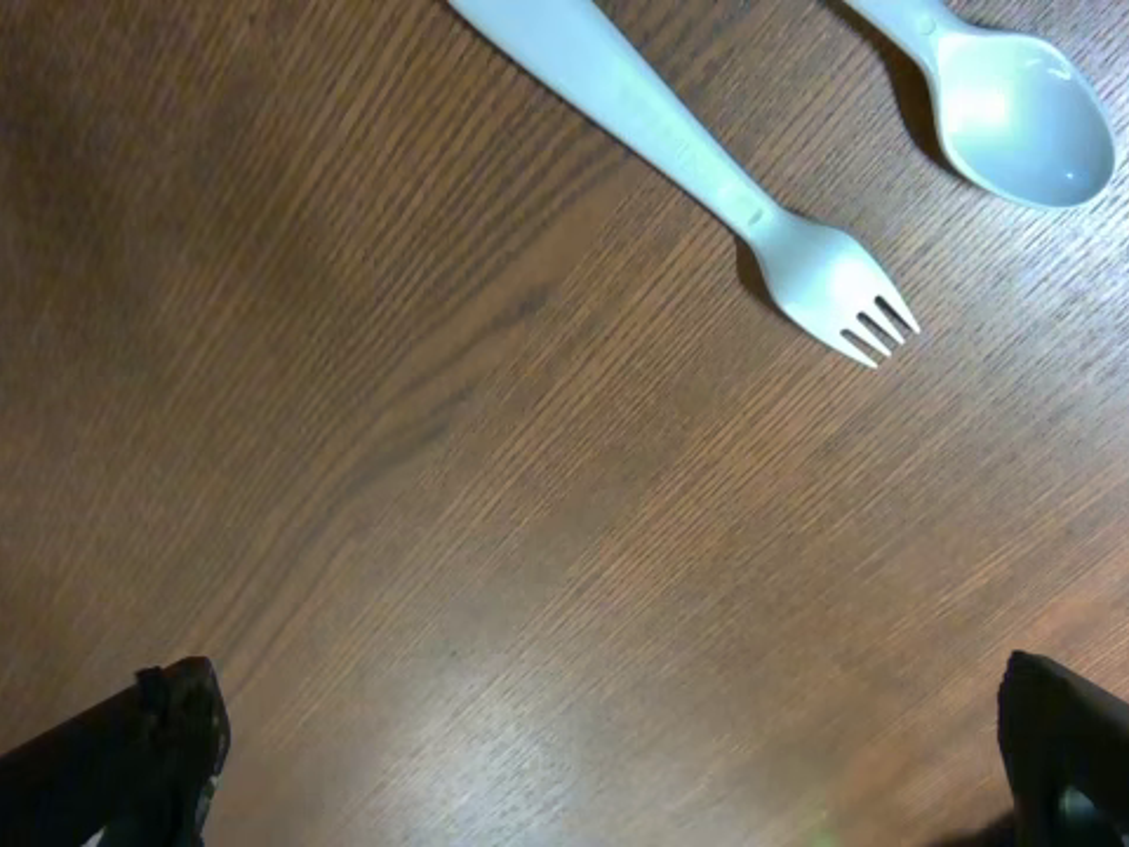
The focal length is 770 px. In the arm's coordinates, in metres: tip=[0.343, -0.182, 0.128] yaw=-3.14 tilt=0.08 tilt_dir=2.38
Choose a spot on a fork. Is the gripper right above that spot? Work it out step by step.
Fork: at (560, 38)
Where the gripper would land: (568, 320)
Gap right in the image ≈ -0.002 m
Gap up in the image ≈ 0.071 m
Image right, in the arm's axes = (cos(yaw), sin(yaw)) = (cos(-3.14), sin(-3.14)) = (-1.000, -0.002)
Image up, in the arm's axes = (-sin(yaw), cos(yaw)) = (0.002, -1.000)
Move = gap right × image right + gap up × image up = -0.002 × (-1.000, -0.002) + 0.071 × (0.002, -1.000) = (0.002, -0.071) m
Goal = tip + move = (0.343, -0.182) + (0.002, -0.071) = (0.345, -0.253) m
Distance to move = √(0.002² + (-0.071)²) = 0.071 m
Lined up (within 0.02 m)? 0.071 ≥ 0.02, so no
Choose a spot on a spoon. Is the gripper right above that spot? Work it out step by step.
Spoon: at (1019, 118)
Where the gripper would land: (568, 320)
Gap right in the image ≈ 0.110 m
Gap up in the image ≈ 0.055 m
Image right, in the arm's axes = (cos(yaw), sin(yaw)) = (cos(-3.14), sin(-3.14)) = (-1.000, -0.002)
Image up, in the arm's axes = (-sin(yaw), cos(yaw)) = (0.002, -1.000)
Move = gap right × image right + gap up × image up = 0.110 × (-1.000, -0.002) + 0.055 × (0.002, -1.000) = (-0.110, -0.055) m
Goal = tip + move = (0.343, -0.182) + (-0.110, -0.055) = (0.233, -0.237) m
Distance to move = √((-0.110)² + (-0.055)²) = 0.123 m
Lined up (within 0.02 m)? 0.123 ≥ 0.02, so no
